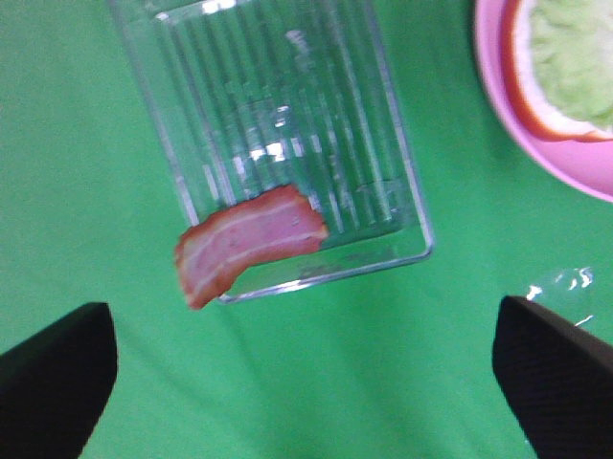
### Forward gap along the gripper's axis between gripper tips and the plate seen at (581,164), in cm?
17.6

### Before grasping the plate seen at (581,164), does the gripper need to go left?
no

